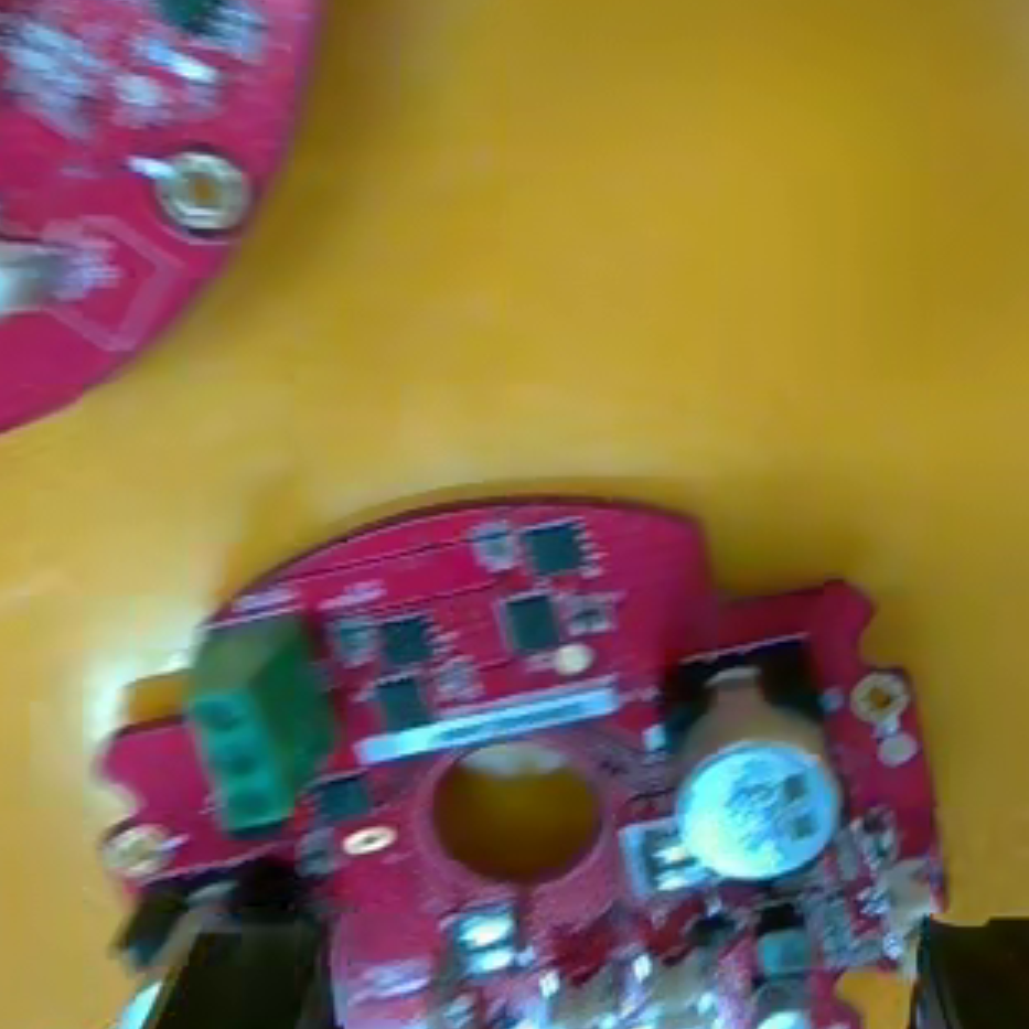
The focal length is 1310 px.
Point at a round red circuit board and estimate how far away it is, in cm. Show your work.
Position in the image: (537, 812)
Edges: (130, 886), (929, 792)
Span in the image = √((929 − 130)² + (886 − 792)²) = 805 px
True span ≈ 9.2 cm
Depth = focal length × true span ÷ span in the image = 1310 × 9.2 ÷ 805 = 15.0 cm
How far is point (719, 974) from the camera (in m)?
0.15
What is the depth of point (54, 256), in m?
0.10
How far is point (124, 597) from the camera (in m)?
0.14
